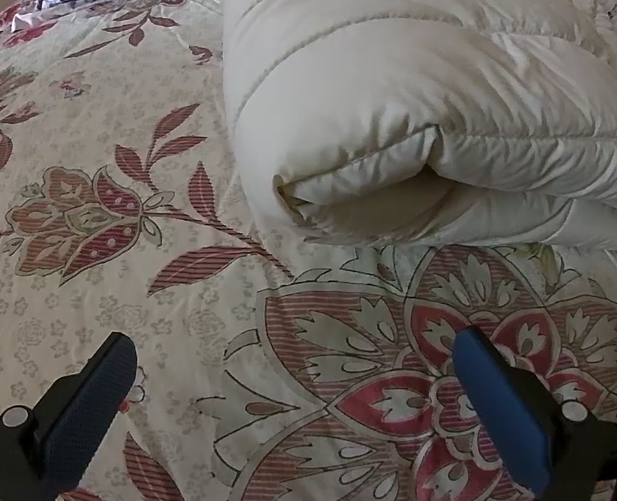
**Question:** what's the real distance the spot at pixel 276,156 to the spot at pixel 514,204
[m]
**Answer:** approximately 0.103 m

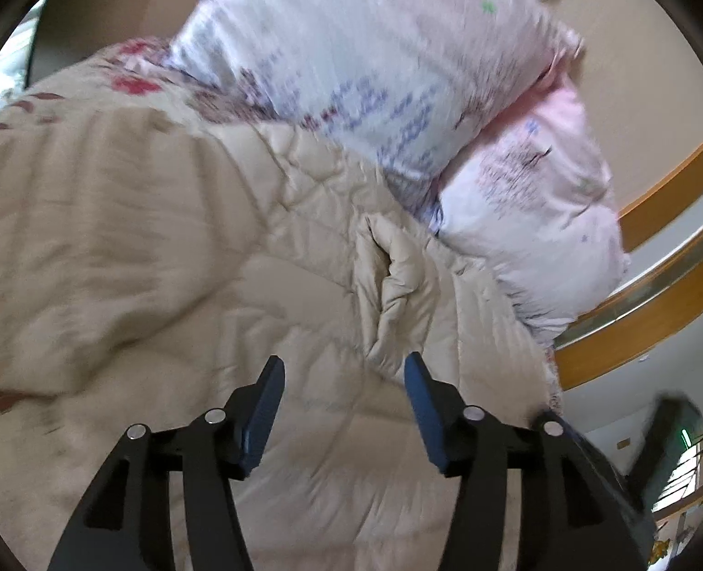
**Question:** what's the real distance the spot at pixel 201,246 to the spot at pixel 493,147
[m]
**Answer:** approximately 0.371 m

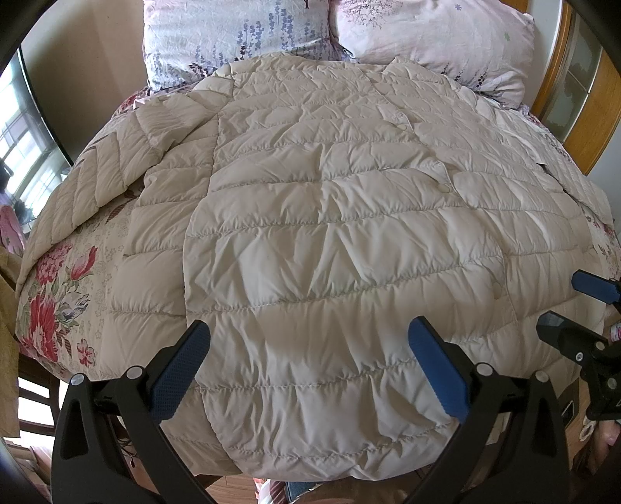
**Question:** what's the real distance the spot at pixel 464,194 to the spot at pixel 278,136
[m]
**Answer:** approximately 0.170 m

